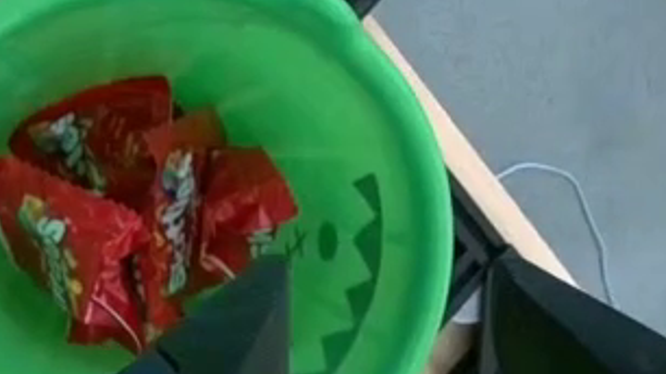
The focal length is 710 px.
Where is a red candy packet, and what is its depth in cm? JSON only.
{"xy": [247, 205], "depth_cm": 27.0}
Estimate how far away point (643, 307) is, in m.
1.543
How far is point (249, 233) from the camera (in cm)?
27.6
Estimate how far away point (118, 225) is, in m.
0.244
